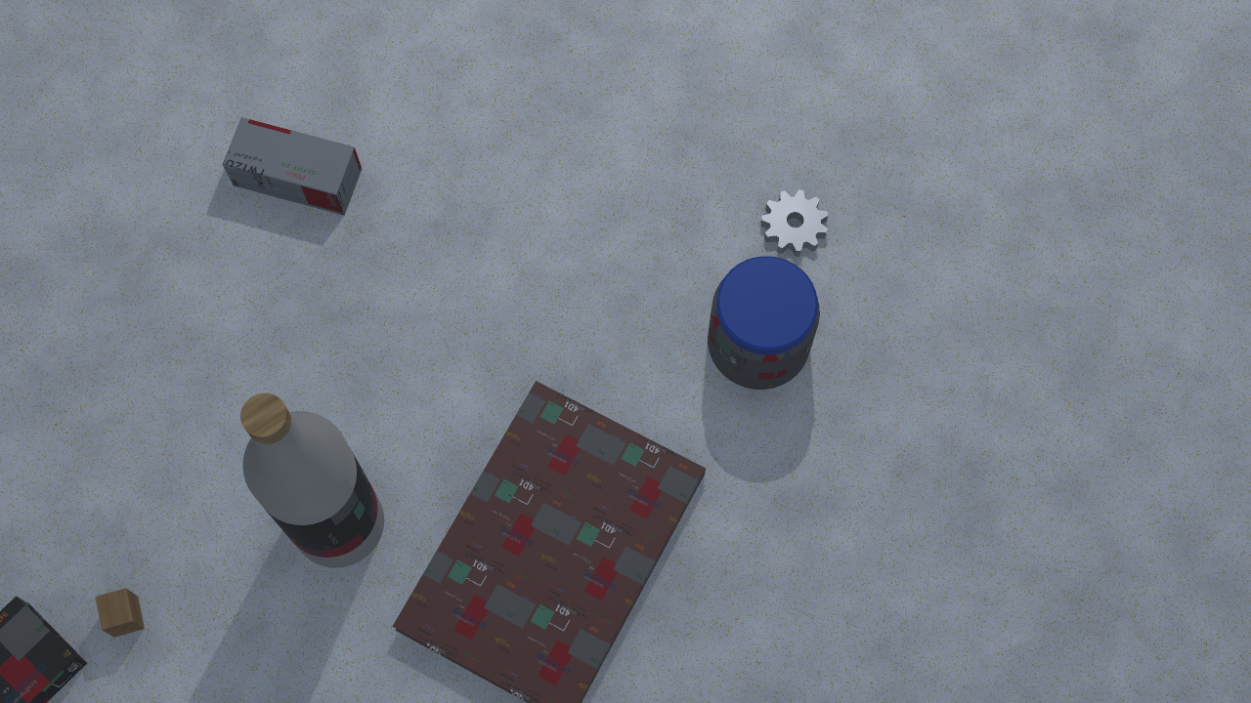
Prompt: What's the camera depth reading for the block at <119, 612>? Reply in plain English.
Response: Close to 1.3 metres.

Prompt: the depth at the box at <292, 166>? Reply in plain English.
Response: Close to 1.4 metres.

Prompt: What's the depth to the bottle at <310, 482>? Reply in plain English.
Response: The bottle at <310, 482> sits about 1.2 metres away.

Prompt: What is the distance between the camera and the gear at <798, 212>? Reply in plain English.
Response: The camera is 1.5 metres from the gear at <798, 212>.

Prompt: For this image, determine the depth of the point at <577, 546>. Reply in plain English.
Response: The camera is 1.4 metres from the point at <577, 546>.

